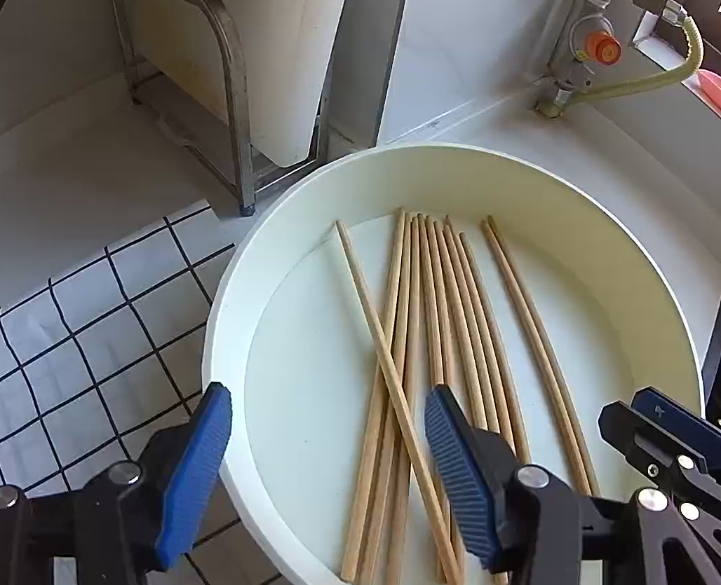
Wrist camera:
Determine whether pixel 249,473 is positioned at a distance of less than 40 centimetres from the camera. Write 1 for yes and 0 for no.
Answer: 1
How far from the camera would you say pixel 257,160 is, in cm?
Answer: 27.9 centimetres, roughly.
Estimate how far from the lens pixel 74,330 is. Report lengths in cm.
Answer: Estimated at 23.3 centimetres.
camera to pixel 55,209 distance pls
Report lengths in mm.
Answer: Estimated at 294 millimetres.
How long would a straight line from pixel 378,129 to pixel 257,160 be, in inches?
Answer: It's about 3.6 inches.
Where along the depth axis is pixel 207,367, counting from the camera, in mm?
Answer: That's 168 millimetres.
